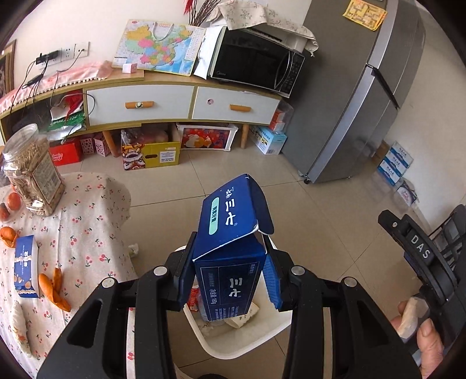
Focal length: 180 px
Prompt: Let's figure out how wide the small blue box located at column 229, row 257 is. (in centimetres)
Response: It measures about 3.9 centimeters.

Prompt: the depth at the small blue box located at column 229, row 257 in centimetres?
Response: The small blue box located at column 229, row 257 sits about 8.8 centimeters away.

